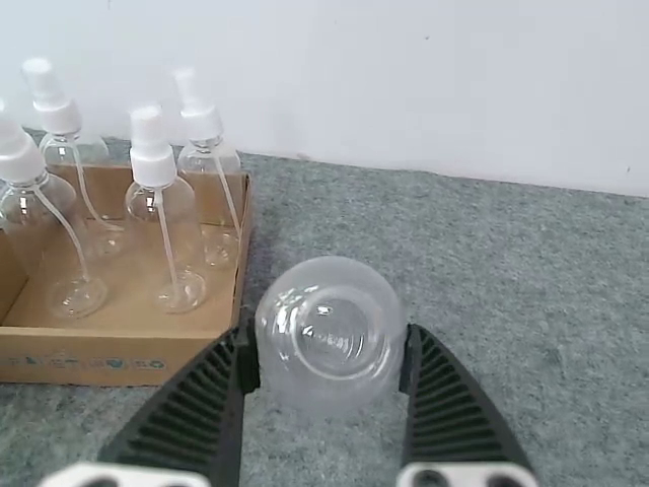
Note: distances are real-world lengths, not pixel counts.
### I'd like to know the distance between the point at x=320, y=152 and the point at x=368, y=469. Answer in a sentence.
It's about 0.308 m.

### Report the depth value at the point at x=368, y=469. Tell me briefly.
Close to 0.253 m.

### Find the distance between the point at x=320, y=152 and the camera. Answer in a sentence.
That's 0.469 m.

